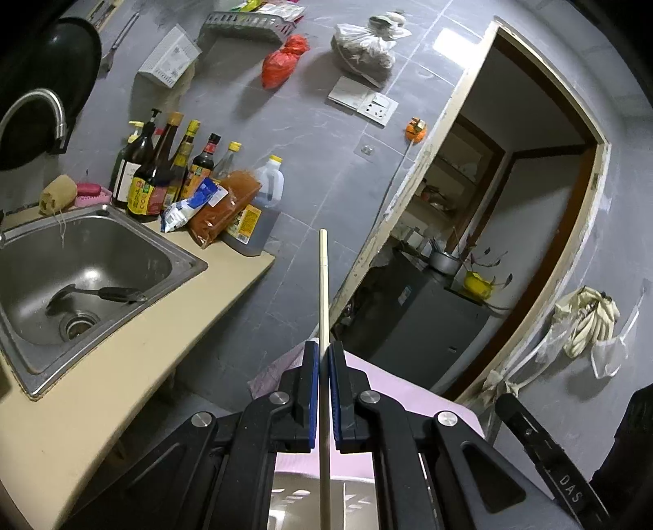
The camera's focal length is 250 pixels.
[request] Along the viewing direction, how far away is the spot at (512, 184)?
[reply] 1.338 meters
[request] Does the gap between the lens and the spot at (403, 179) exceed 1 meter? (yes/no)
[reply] No
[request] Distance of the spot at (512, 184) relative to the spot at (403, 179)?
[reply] 1.453 meters
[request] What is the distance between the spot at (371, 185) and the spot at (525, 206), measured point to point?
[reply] 1.295 meters
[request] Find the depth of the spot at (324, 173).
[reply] 0.605 meters
